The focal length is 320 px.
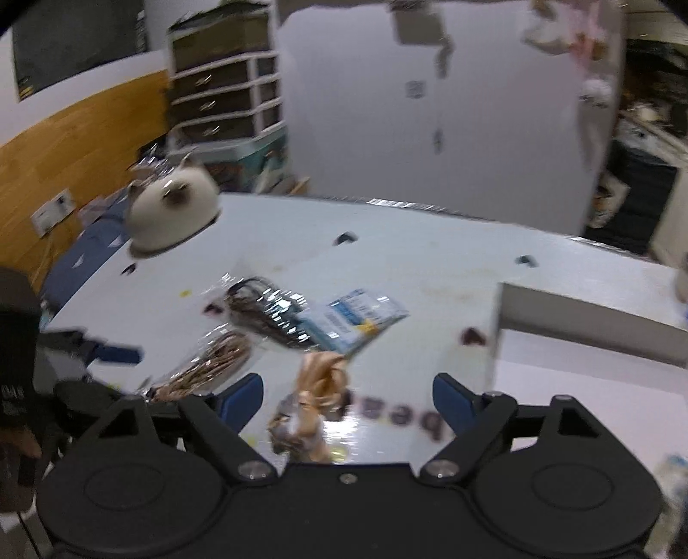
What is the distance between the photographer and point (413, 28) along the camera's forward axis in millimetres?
709

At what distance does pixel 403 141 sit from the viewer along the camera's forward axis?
3.270 ft

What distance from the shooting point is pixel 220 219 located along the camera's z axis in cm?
52.6

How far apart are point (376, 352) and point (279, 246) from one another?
0.228 meters

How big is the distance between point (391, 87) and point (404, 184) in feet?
1.194

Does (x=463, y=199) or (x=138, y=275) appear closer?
(x=138, y=275)

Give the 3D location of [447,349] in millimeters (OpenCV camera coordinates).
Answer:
(97, 51, 307)

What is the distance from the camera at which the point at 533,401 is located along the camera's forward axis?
251 mm

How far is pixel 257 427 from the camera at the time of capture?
0.255 meters

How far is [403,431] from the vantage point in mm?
249

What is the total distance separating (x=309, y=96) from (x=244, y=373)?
1.040 meters

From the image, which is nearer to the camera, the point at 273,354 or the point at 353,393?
the point at 353,393

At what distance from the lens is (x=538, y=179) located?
3.004 feet

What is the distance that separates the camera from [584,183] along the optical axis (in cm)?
85.1

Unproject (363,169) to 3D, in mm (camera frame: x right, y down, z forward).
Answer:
(48, -478, 1113)

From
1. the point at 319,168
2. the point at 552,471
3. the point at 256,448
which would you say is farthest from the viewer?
the point at 319,168

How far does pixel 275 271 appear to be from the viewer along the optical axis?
0.409m

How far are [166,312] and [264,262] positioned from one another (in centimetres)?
15.1

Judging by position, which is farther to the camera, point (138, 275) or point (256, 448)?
point (138, 275)

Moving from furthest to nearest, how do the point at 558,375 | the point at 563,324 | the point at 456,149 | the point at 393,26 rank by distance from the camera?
the point at 456,149 > the point at 393,26 > the point at 563,324 > the point at 558,375

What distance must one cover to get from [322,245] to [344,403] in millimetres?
243

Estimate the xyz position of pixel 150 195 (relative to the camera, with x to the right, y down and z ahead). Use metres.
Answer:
(-0.318, -0.164, 0.417)

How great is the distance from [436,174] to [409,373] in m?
0.935
